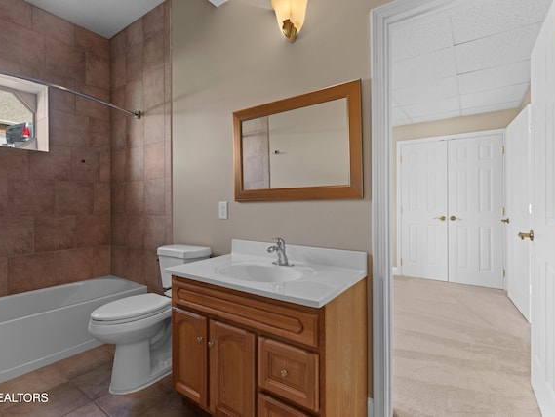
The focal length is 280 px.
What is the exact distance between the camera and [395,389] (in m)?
1.74

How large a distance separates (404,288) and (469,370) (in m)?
1.92

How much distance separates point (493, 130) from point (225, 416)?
4.44m

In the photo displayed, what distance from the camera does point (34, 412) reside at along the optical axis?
151 cm

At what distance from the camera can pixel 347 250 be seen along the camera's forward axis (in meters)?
1.47

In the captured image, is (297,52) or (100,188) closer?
(297,52)

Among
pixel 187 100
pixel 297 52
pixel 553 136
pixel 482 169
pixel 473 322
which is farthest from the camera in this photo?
pixel 482 169

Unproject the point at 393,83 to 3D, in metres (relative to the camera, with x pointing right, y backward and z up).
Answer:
(1.25, -3.06, 1.35)

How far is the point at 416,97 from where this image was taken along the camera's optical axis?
132 inches

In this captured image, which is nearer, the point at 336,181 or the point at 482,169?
the point at 336,181

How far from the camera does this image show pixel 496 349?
2.18 meters

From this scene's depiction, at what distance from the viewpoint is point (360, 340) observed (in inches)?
52.5

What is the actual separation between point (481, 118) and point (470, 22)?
2323mm

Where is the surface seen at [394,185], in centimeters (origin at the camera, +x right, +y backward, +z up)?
(187, -453, 38)

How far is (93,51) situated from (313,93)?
2633mm

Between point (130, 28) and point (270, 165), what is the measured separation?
231 cm

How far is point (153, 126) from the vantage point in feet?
8.33

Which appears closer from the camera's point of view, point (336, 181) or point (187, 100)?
point (336, 181)

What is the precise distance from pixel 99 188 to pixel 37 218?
0.60 metres

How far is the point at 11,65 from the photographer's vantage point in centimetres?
230

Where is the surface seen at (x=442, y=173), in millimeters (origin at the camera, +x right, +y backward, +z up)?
(2393, -4130, 511)

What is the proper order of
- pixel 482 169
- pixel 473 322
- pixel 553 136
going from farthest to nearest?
pixel 482 169
pixel 473 322
pixel 553 136

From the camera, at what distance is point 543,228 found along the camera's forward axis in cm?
145
